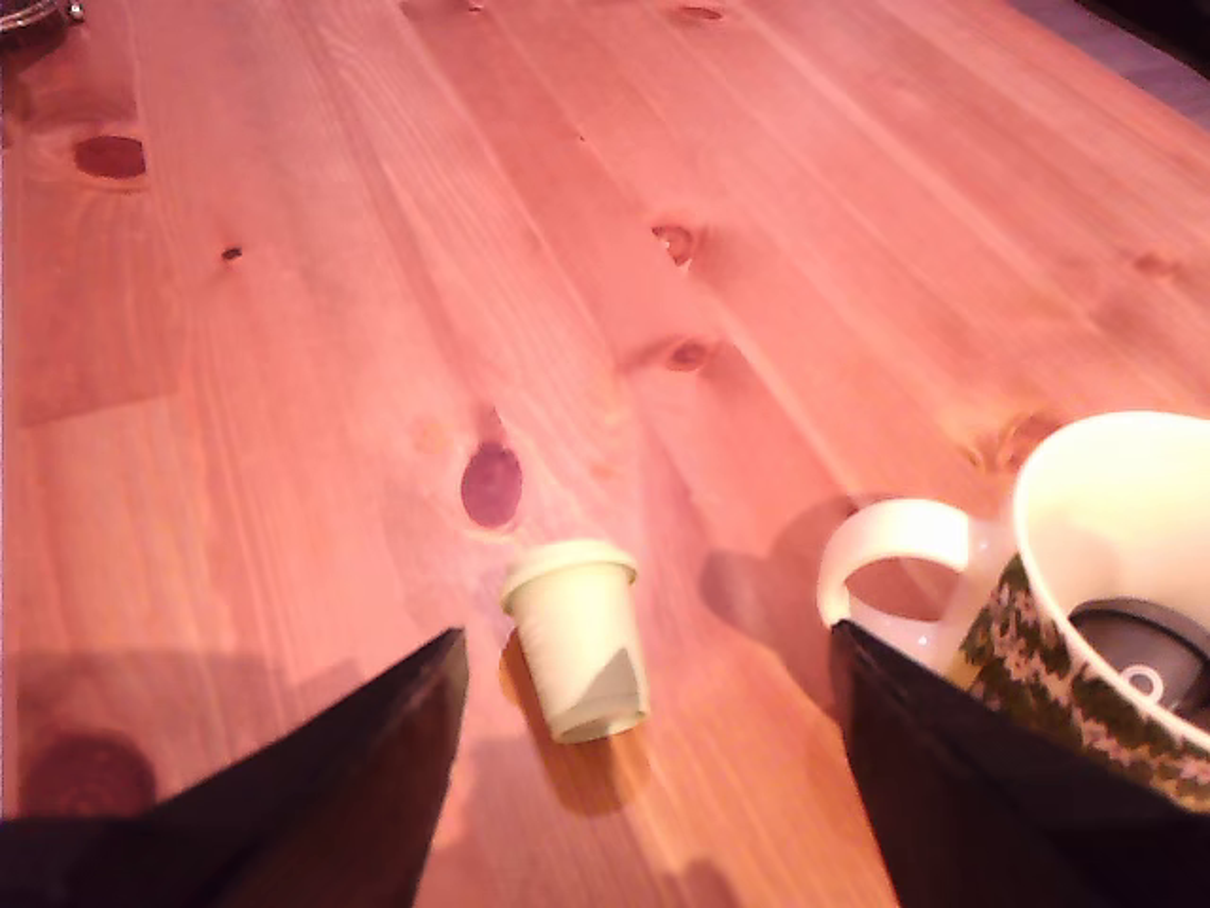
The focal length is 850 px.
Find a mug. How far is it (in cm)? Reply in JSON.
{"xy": [1103, 524], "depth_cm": 20.4}
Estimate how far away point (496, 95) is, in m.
0.42
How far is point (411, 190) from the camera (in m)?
0.36
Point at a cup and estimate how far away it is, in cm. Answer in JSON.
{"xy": [564, 596], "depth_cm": 20.4}
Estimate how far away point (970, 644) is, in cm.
18.4
